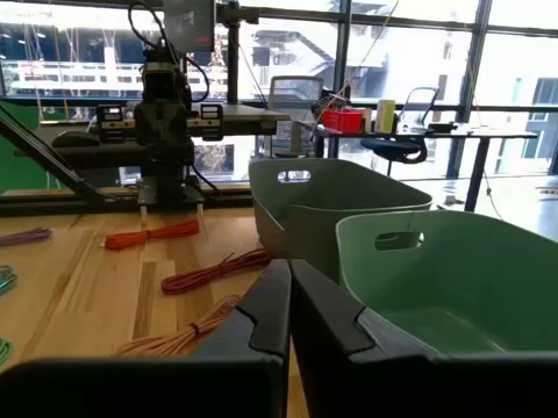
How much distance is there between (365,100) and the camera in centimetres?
396.4

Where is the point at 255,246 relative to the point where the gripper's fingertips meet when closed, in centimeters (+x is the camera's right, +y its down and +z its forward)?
(-4.2, 4.0, 47.6)

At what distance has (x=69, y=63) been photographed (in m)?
3.159

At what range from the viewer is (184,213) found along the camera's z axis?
704 millimetres

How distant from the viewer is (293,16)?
3.510m

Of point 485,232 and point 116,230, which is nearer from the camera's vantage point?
point 485,232

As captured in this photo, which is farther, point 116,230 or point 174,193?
point 174,193

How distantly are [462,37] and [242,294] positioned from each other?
4.485 meters

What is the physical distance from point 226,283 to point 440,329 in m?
0.250

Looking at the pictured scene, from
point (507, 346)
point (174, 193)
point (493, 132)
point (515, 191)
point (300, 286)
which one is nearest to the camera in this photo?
point (300, 286)

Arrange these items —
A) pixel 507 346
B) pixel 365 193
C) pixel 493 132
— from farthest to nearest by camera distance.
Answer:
pixel 493 132
pixel 365 193
pixel 507 346

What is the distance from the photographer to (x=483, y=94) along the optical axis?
4.314 meters

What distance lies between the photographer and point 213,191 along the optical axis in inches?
30.88

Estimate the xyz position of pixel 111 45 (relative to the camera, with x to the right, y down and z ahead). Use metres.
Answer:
(-1.480, -1.437, 3.201)

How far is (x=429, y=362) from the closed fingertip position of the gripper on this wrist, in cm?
7.2

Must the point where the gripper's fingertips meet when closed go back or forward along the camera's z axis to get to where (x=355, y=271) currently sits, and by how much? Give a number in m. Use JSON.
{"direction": "forward", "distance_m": 0.283}

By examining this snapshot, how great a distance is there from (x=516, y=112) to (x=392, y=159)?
7.504 ft

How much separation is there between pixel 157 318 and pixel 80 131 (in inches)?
32.90

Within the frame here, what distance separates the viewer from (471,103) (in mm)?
4294

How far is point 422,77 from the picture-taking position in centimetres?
404.3

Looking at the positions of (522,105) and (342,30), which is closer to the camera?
(342,30)

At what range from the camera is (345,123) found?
2.451 m

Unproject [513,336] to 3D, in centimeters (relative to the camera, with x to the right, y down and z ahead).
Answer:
(22.5, 12.3, 37.3)

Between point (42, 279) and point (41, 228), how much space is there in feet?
0.610

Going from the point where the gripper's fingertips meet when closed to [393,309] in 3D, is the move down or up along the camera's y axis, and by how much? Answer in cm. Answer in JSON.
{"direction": "down", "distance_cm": 9.3}

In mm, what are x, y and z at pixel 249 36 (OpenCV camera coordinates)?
(-281, -1605, 3471)

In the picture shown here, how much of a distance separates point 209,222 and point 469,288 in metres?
0.426
